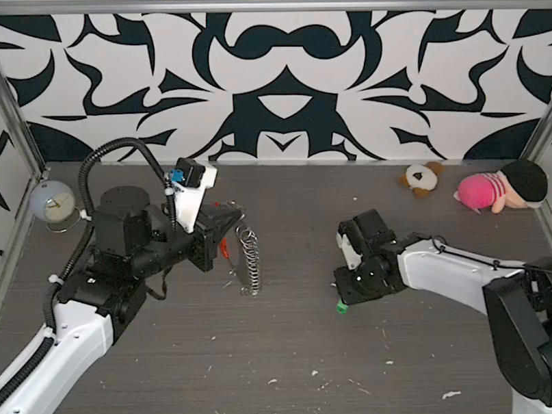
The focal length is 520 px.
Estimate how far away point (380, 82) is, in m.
1.129
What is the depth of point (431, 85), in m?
1.139
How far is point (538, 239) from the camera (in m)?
1.133
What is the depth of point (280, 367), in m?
0.921
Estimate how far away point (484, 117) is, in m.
1.196
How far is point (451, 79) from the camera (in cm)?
112.3
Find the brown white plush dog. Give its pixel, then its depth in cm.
(421, 180), 118.3 cm
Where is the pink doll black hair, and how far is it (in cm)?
(520, 183), 112.0 cm
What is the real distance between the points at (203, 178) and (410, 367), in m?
0.521
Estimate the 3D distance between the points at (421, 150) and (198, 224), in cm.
78.2
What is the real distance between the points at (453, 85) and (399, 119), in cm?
13.4
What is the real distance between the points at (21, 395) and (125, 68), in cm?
78.8
